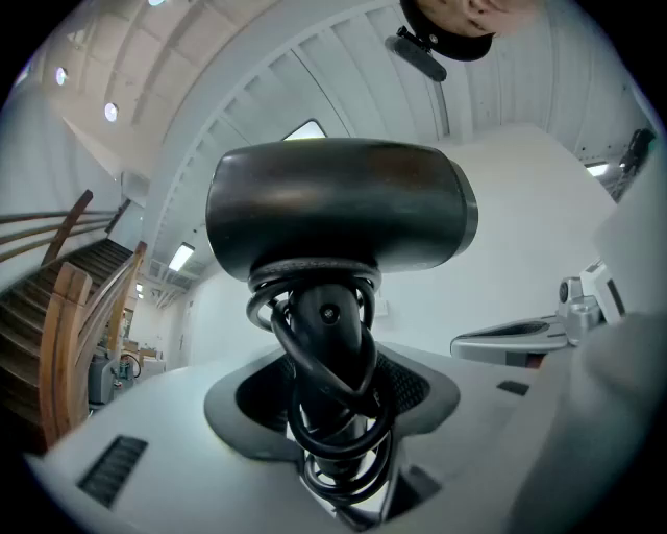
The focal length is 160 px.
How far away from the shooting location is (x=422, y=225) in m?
0.073

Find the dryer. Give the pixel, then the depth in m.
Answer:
(339, 210), 0.069 m

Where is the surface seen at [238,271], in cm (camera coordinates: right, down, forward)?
(-5.8, 0.3, 8.7)

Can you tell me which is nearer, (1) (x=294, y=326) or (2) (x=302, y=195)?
(2) (x=302, y=195)

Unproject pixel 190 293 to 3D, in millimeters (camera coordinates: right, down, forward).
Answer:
(-2884, 545, 2486)

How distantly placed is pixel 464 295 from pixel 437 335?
0.220 meters

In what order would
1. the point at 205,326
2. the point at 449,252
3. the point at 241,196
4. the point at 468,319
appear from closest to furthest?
1. the point at 241,196
2. the point at 449,252
3. the point at 468,319
4. the point at 205,326

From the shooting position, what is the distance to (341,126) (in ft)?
3.223

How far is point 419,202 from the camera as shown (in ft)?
0.221

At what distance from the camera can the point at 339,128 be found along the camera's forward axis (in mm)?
997

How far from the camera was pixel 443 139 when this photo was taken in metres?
1.049

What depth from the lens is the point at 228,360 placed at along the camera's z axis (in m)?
1.164

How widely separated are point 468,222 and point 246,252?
0.125 meters

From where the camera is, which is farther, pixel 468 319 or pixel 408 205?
pixel 468 319

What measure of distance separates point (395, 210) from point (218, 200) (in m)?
0.087

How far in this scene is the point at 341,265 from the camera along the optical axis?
0.081 m

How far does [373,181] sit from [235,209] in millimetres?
66

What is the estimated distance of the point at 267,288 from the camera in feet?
0.279
